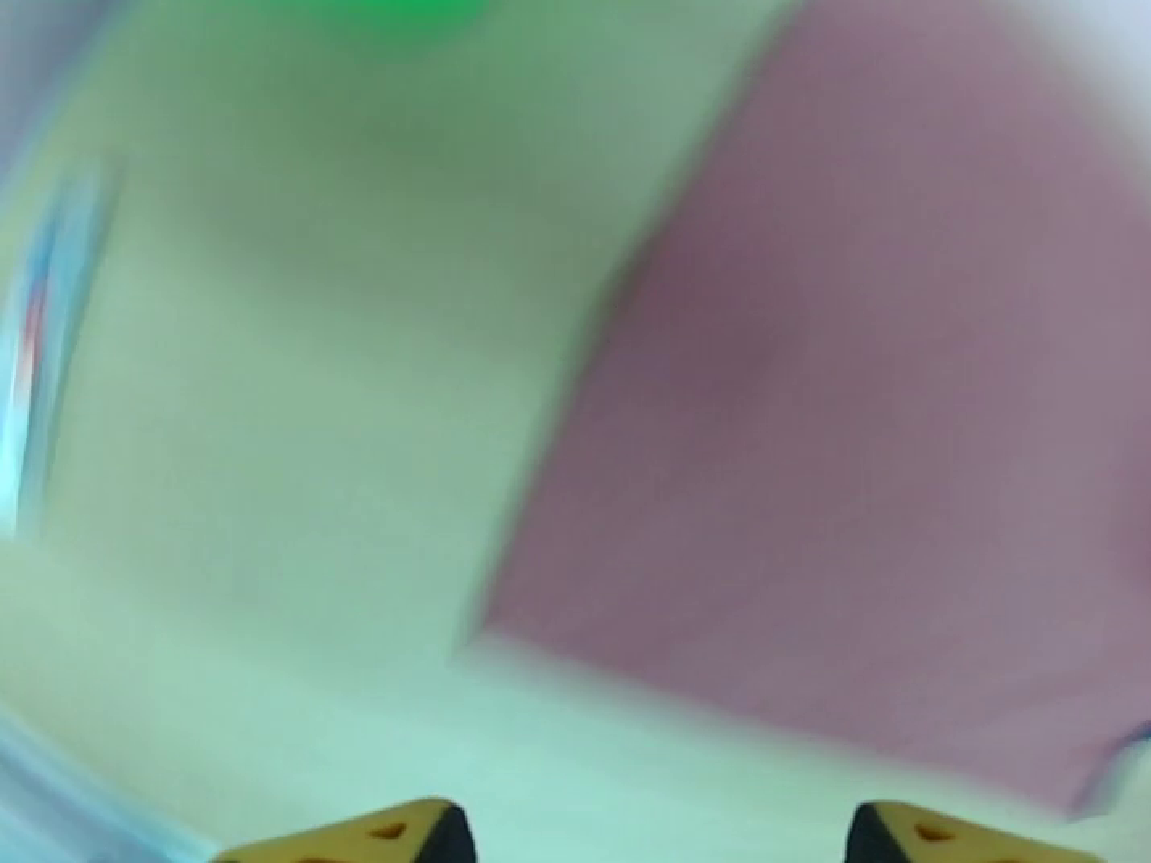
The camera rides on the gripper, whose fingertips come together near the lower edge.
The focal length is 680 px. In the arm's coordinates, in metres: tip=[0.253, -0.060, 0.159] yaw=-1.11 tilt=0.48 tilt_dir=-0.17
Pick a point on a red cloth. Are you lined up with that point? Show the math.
Red cloth: at (895, 483)
Where the gripper would land: (524, 597)
Offset right in the image ~ 0.161 m
Offset up in the image ~ 0.039 m
Image right, in the arm's axes = (cos(yaw), sin(yaw)) = (cos(-1.11), sin(-1.11)) = (0.445, -0.896)
Image up, in the arm's axes = (-sin(yaw), cos(yaw)) = (0.896, 0.445)
Move = offset right * image right + offset up * image up = 0.161 * (0.445, -0.896) + 0.039 * (0.896, 0.445) = (0.107, -0.127) m
Goal = tip + move = (0.253, -0.060) + (0.107, -0.127) = (0.360, -0.187) m
Length of the move = sqrt(0.107**2 + (-0.127)**2) = 0.166 m
Lined up (within 0.02 m)? 0.166 >= 0.02, so no
